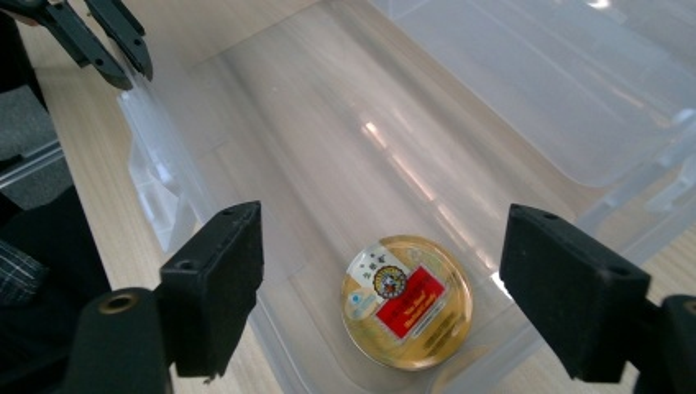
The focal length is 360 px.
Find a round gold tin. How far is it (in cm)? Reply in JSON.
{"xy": [406, 299], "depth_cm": 18.7}
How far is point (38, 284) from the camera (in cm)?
28.8
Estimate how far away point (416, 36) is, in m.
0.310
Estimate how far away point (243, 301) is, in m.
0.084
